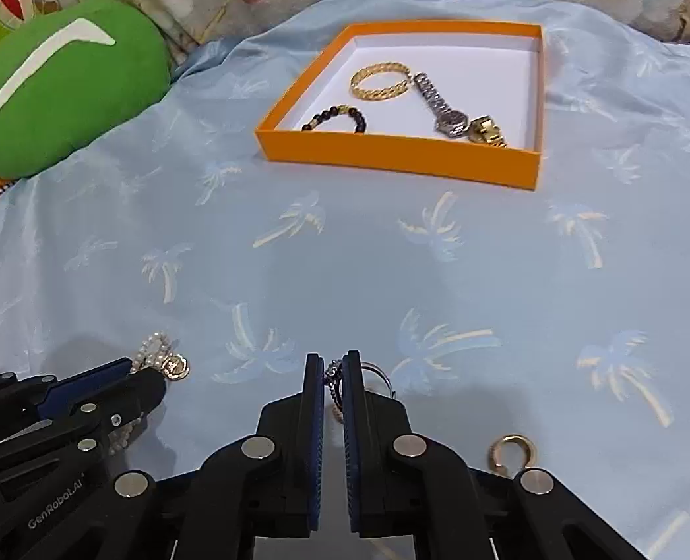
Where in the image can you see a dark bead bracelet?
[335, 119]

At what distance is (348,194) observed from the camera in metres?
0.26

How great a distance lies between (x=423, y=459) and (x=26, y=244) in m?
0.40

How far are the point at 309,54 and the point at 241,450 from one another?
1.470 feet

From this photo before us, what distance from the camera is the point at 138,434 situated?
0.549ft

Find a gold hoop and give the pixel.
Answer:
[514, 452]

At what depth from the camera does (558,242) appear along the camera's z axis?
204 millimetres

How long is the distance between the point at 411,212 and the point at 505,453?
149mm

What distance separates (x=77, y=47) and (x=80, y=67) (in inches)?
1.45

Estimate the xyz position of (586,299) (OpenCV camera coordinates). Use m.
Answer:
(0.120, 0.010, 0.177)

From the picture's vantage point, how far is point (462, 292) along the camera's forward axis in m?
0.20

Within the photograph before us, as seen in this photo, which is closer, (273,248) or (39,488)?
(39,488)

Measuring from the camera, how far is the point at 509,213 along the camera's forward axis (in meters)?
0.23

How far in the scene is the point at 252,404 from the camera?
6.78 inches

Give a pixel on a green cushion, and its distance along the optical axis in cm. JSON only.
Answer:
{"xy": [62, 85], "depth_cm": 40.8}

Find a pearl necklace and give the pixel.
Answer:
(156,351)

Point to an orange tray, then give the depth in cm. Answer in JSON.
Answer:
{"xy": [385, 153], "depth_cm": 26.0}

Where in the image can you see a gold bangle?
(380, 82)

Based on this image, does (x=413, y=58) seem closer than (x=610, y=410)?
No

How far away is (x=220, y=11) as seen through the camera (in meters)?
0.47

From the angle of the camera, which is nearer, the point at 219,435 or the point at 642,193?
the point at 219,435

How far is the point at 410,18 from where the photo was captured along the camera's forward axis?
0.35 m

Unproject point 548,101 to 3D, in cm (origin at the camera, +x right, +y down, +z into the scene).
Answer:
(17.8, -15.4, 29.8)
